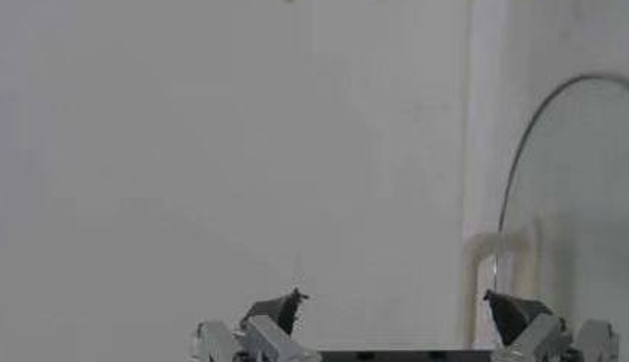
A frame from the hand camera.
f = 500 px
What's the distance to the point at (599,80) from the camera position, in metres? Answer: Roughly 0.270 m.
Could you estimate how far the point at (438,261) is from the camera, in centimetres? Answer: Roughly 62.2 cm.
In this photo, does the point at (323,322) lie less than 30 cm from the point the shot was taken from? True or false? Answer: False.
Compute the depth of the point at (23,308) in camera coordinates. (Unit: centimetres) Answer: Roughly 62.5 cm.
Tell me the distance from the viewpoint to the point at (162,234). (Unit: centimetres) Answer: Roughly 61.9 cm.
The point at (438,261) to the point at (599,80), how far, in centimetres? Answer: Roughly 38.7 cm.
